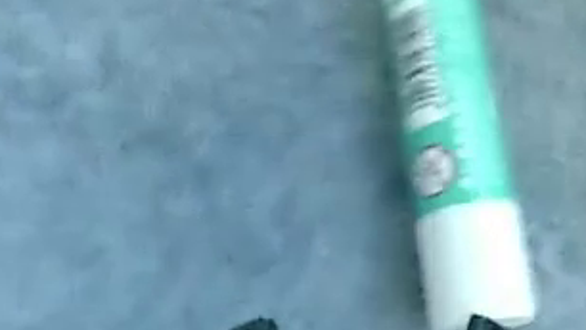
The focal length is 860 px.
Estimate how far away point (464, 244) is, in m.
0.158
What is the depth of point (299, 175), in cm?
18.1
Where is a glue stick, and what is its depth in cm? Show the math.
Location: (470, 219)
Edge pixels: (402, 138), (499, 124)
Span in the image = √((499 − 402)² + (138 − 124)²) = 98 px
Actual span ≈ 1.9 cm
Depth = focal length × actual span ÷ span in the image = 860 × 1.9 ÷ 98 = 16.7 cm
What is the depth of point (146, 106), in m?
0.185
